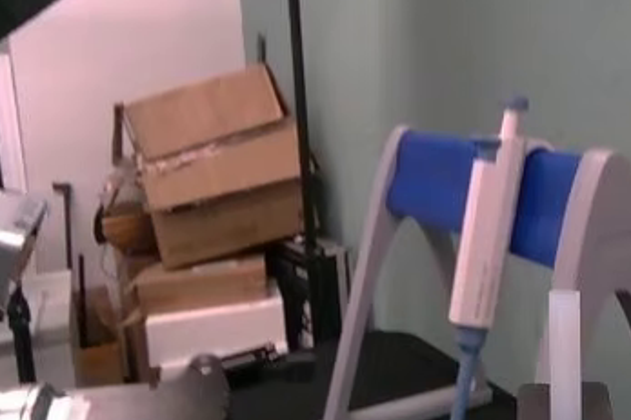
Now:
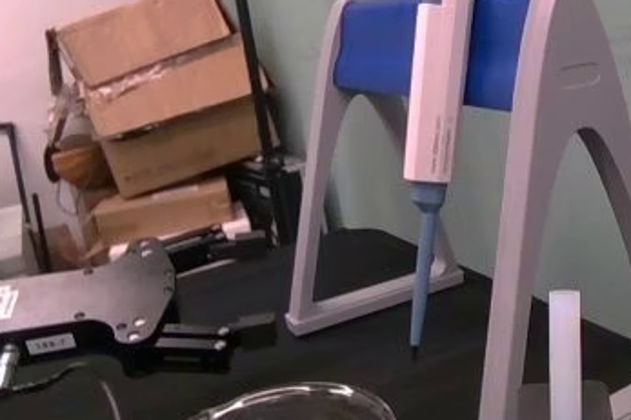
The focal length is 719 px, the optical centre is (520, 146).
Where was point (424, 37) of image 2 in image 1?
[477, 192]
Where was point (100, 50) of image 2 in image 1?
[162, 125]
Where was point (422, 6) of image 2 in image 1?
[477, 163]
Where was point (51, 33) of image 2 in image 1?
[119, 107]
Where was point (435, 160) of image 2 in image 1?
[480, 305]
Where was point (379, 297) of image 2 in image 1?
[411, 411]
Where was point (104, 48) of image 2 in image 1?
[165, 124]
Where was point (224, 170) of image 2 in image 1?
[264, 247]
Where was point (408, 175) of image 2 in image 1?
[453, 317]
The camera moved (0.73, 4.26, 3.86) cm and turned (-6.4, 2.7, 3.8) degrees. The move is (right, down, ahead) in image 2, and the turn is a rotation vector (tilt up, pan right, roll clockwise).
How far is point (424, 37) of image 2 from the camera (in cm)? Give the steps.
In image 1: (477, 192)
Lens distortion: small
With the camera's turn undone = (477, 192) rotated by (6.4, -2.7, -3.8) degrees = (443, 116)
Parallax in y = 116 - 37 = 79 px
Pixels from centre = 116 - 146 = -30 px
Depth = (focal length · move down - pixels from centre · move ahead) / parallax = (719 · 4.26 - (-30) · 3.86) / 79 = (3062.94 - (-115.8)) / 79 = 3178.74 / 79 = 40.2 cm
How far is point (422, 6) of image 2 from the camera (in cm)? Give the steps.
In image 1: (477, 163)
Lens distortion: small
With the camera's turn undone = (477, 163) rotated by (6.4, -2.7, -3.8) degrees = (441, 86)
Parallax in y = 86 - 6 = 80 px
Pixels from centre = 86 - 146 = -60 px
Depth = (focal length · move down - pixels from centre · move ahead) / parallax = (719 · 4.26 - (-60) · 3.86) / 80 = (3062.94 - (-231.6)) / 80 = 3294.54 / 80 = 41.2 cm
